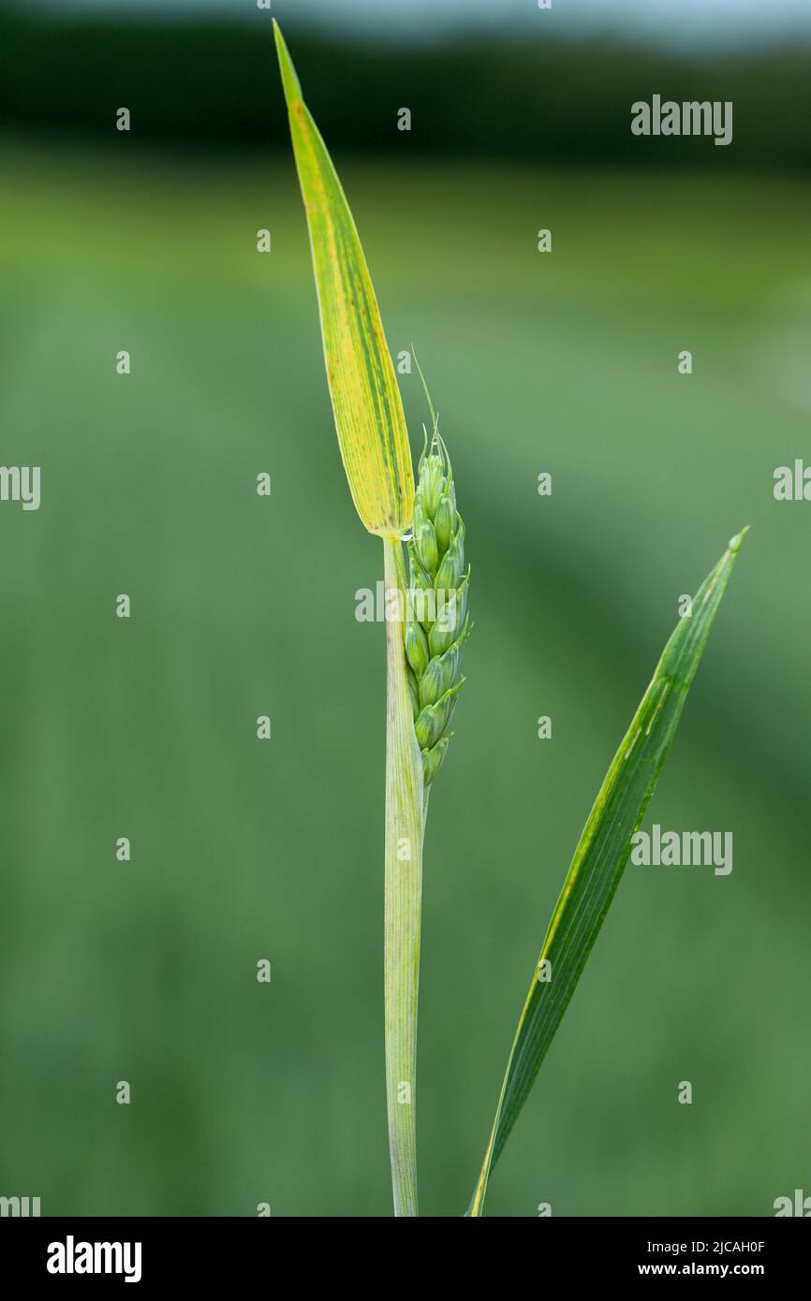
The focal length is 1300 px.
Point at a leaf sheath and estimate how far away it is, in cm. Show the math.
Location: (404, 898)
Endpoints: (399, 544), (404, 1210)
Size in pixels = sqrt((404 - 399)^2 + (1210 - 544)^2) = 666 px
True size ≈ 14.3 cm
Distance from the camera = focal length * true size / size in pixels = 1300 * 14.3 / 666 = 27.9 cm
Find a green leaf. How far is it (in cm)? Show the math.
Location: (603, 856)
Endpoints: (473, 1215), (738, 533)
Size in pixels = sqrt((738 - 473)^2 + (1215 - 533)^2) = 732 px
True size ≈ 15.7 cm
Distance from the camera = focal length * true size / size in pixels = 1300 * 15.7 / 732 = 27.9 cm
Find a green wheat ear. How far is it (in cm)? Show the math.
Location: (436, 601)
Endpoints: (413, 351), (424, 796)
Size in pixels = sqrt((424 - 413)^2 + (796 - 351)^2) = 445 px
True size ≈ 9.4 cm
Distance from the camera = focal length * true size / size in pixels = 1300 * 9.4 / 445 = 27.5 cm
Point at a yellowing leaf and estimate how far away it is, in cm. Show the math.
Location: (352, 334)
Endpoints: (273, 22), (394, 533)
Size in pixels = sqrt((394 - 273)^2 + (533 - 22)^2) = 525 px
True size ≈ 10.5 cm
Distance from the camera = focal length * true size / size in pixels = 1300 * 10.5 / 525 = 26.0 cm
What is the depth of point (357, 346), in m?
0.259
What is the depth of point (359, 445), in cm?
26.9
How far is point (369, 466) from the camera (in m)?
0.272
